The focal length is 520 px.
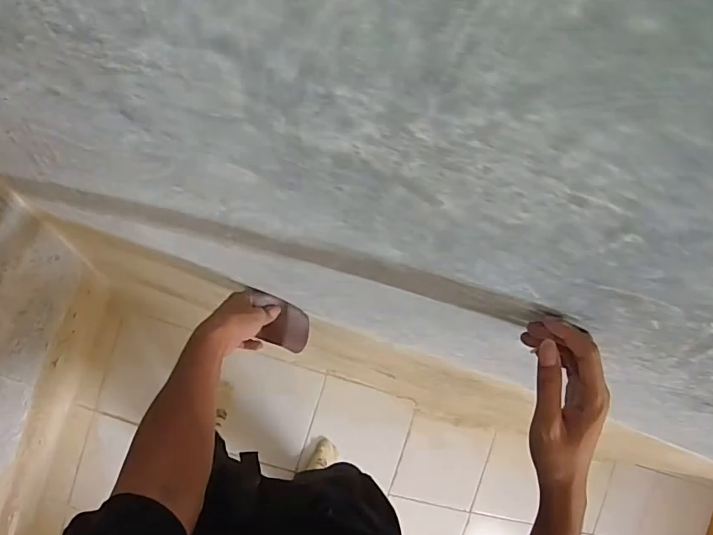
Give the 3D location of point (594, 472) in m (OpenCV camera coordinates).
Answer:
(0.876, 0.678, 1.594)

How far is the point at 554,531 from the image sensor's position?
0.37 m

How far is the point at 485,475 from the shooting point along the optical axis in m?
1.54

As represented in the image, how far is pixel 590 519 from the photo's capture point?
1664mm

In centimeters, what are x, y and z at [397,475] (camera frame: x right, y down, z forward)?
(14.5, 63.2, 151.2)

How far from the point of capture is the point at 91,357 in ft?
4.06

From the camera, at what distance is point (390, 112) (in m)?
0.20

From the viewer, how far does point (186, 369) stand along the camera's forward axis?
0.53m

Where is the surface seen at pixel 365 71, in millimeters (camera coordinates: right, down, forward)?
(5, -70, 177)

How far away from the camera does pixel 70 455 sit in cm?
121.9

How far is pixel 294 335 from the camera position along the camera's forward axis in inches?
28.04

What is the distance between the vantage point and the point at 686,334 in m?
0.30
